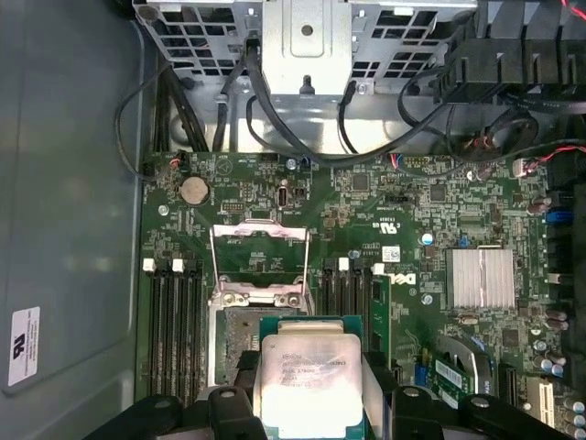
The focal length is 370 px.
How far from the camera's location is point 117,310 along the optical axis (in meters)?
0.238

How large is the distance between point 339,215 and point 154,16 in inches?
6.83

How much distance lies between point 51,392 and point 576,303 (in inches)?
12.47

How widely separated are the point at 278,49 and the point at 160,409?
17.5 centimetres

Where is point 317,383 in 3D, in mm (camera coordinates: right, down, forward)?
(11, 68, 154)

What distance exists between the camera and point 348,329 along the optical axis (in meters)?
0.167

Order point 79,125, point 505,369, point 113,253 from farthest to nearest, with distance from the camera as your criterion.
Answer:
1. point 505,369
2. point 113,253
3. point 79,125

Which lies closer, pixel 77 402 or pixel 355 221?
pixel 77 402

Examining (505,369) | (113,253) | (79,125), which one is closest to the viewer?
(79,125)

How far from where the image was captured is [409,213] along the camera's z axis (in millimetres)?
269

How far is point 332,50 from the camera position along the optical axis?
0.194m

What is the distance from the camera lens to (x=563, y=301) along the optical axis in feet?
0.843

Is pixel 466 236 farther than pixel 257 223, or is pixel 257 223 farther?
pixel 466 236

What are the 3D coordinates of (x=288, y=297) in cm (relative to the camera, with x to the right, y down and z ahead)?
(-0.1, 5.2, 25.8)

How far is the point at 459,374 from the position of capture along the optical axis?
0.668 ft

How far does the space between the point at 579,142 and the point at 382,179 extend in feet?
0.422

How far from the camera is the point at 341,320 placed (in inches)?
6.64

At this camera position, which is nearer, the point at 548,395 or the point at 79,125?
the point at 79,125

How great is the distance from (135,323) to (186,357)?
0.044 m

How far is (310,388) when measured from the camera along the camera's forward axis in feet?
0.502

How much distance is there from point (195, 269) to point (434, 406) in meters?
0.189

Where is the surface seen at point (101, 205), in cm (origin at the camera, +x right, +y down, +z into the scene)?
(-11.3, -1.1, 21.5)

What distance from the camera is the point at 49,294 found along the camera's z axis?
170 mm
